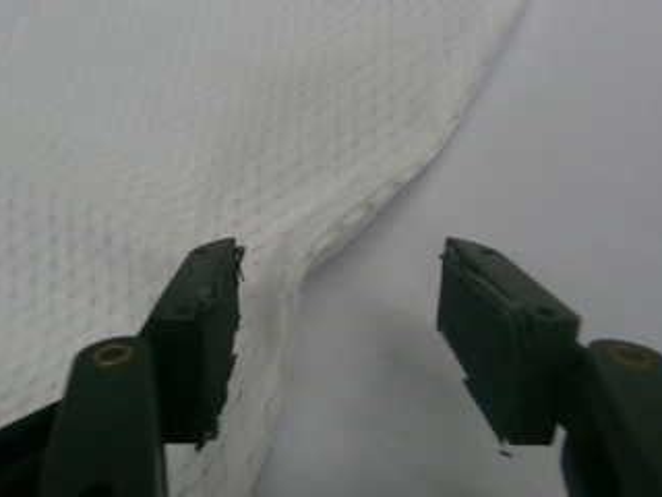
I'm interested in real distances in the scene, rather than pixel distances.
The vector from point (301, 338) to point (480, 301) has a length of 7 cm.
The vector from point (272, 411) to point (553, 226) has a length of 11 cm.
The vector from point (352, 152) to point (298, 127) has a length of 2 cm.
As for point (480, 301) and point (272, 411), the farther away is point (272, 411).
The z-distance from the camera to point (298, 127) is 16 cm.
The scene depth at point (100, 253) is 14 cm.
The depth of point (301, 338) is 13 cm.
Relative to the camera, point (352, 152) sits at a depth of 16 cm.
